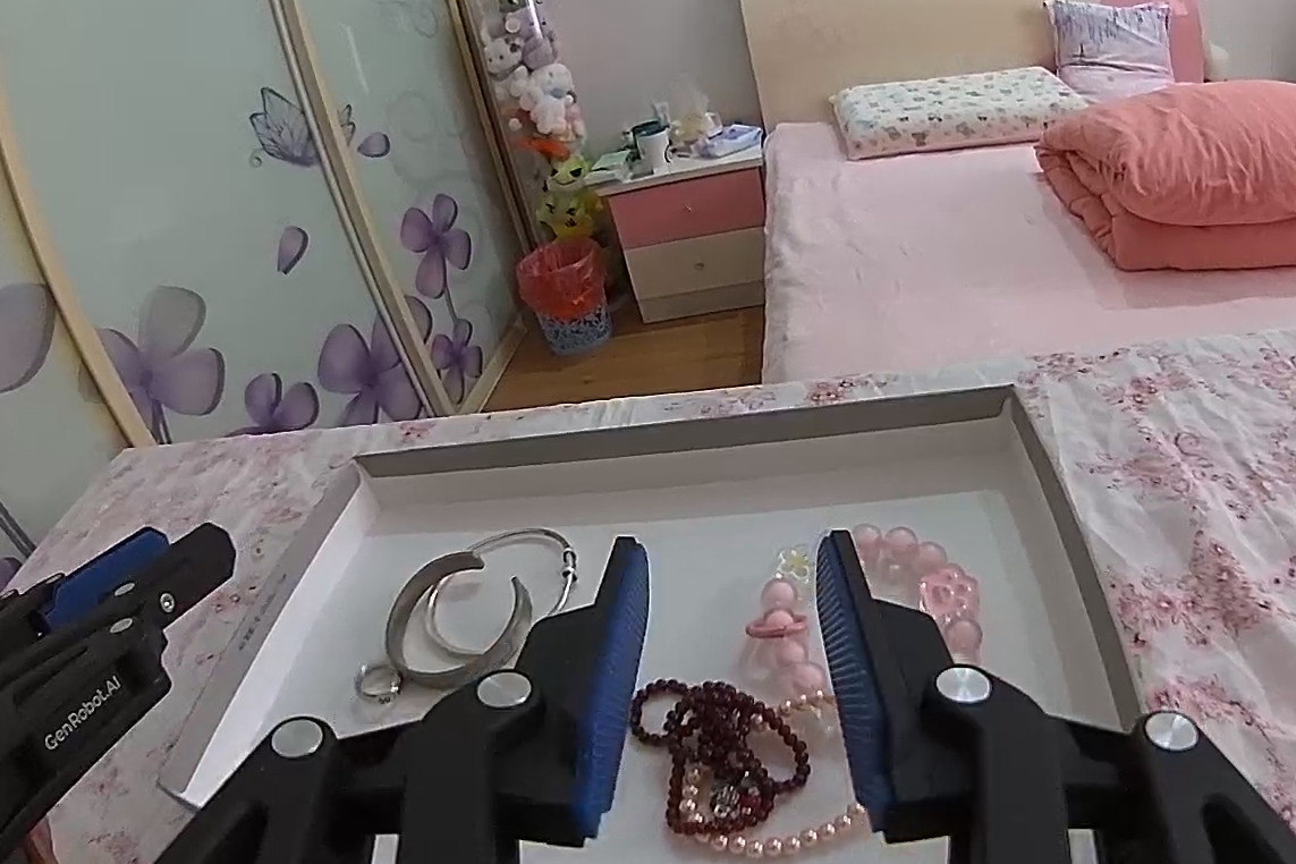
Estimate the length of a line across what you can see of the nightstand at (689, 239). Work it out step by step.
Real size ~ 47.3 cm
Opposite edges: (676, 157), (701, 313)
Size in the image = sqrt((701 - 676)**2 + (313 - 157)**2) = 158 px
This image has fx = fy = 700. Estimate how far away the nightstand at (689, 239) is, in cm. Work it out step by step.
Distance from the camera = focal length * real size / size in the image = 700 * 47.3 / 158 = 209.6 cm
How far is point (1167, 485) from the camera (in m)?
0.250
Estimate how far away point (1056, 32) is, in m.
1.753
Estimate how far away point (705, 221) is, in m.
1.954
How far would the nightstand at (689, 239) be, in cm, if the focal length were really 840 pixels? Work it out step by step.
Distance from the camera = focal length * real size / size in the image = 840 * 47.3 / 158 = 251.5 cm
